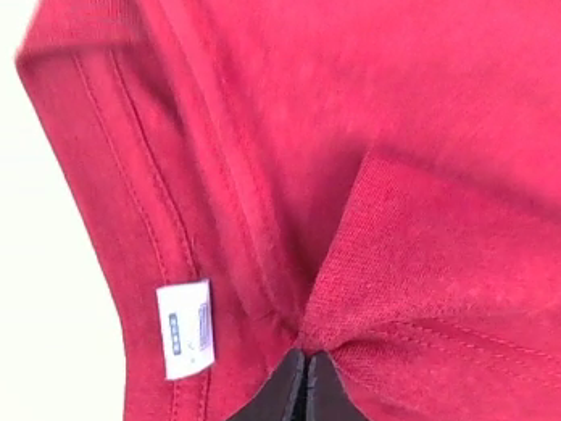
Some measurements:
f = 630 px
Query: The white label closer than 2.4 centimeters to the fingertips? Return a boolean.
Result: false
